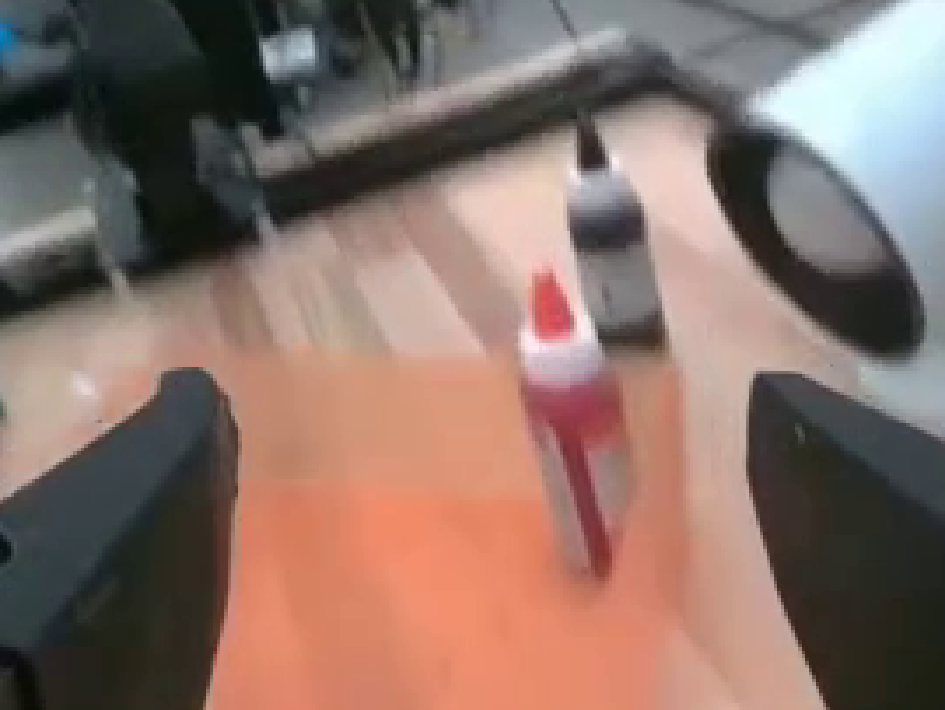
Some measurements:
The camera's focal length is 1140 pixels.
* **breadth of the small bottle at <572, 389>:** 3.1 centimetres
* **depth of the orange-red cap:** 38.7 centimetres
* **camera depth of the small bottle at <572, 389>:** 38.6 centimetres
